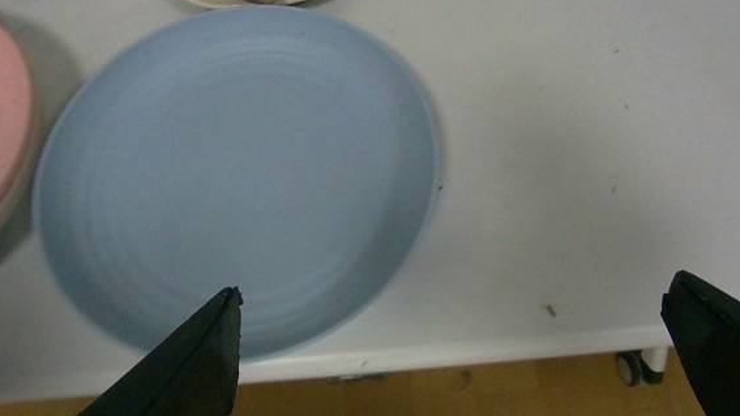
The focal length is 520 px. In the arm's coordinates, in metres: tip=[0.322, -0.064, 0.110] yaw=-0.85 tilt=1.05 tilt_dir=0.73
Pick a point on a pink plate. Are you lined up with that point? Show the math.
Pink plate: at (4, 119)
Spot straight below the gripper: (406, 403)
Gap right in the image ≈ -0.239 m
Gap up in the image ≈ 0.148 m
Image right, in the arm's axes = (cos(yaw), sin(yaw)) = (cos(-0.85), sin(-0.85)) = (0.660, -0.751)
Image up, in the arm's axes = (-sin(yaw), cos(yaw)) = (0.751, 0.660)
Move = gap right × image right + gap up × image up = -0.239 × (0.660, -0.751) + 0.148 × (0.751, 0.660) = (-0.047, 0.277) m
Goal = tip + move = (0.322, -0.064) + (-0.047, 0.277) = (0.275, 0.213) m
Distance to move = √((-0.047)² + 0.277²) = 0.281 m
Lined up (within 0.02 m)? 0.281 ≥ 0.02, so no
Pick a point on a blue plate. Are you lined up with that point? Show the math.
Blue plate: at (251, 151)
Spot straight below the gripper: (406, 403)
Gap right in the image ≈ -0.095 m
Gap up in the image ≈ 0.140 m
Image right, in the arm's axes = (cos(yaw), sin(yaw)) = (cos(-0.85), sin(-0.85)) = (0.660, -0.751)
Image up, in the arm's axes = (-sin(yaw), cos(yaw)) = (0.751, 0.660)
Move = gap right × image right + gap up × image up = -0.095 × (0.660, -0.751) + 0.140 × (0.751, 0.660) = (0.042, 0.164) m
Goal = tip + move = (0.322, -0.064) + (0.042, 0.164) = (0.364, 0.100) m
Distance to move = √(0.042² + 0.164²) = 0.169 m
Lined up (within 0.02 m)? 0.169 ≥ 0.02, so no
